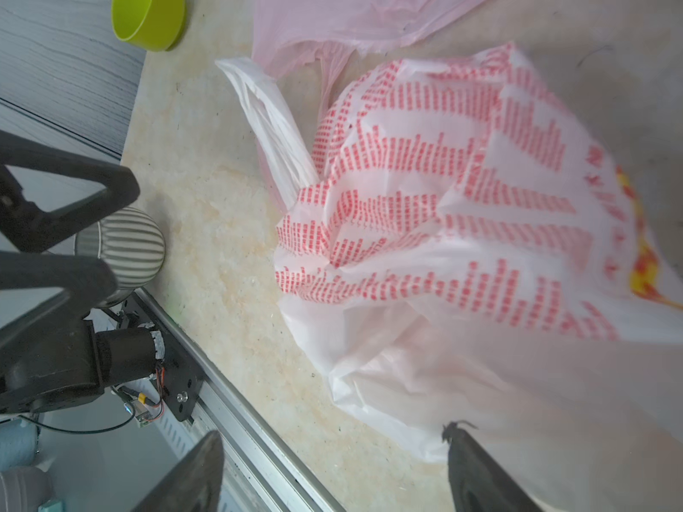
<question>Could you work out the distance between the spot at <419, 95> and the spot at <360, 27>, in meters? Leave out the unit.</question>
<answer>0.135</answer>
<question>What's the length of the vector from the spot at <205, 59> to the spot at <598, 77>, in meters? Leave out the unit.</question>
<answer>0.401</answer>
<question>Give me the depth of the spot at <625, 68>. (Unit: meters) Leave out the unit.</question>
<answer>0.168</answer>
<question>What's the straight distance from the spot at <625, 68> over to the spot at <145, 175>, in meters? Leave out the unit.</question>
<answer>0.528</answer>
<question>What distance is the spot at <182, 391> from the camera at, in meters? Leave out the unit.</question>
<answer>0.344</answer>
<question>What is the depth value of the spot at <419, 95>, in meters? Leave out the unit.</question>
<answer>0.135</answer>
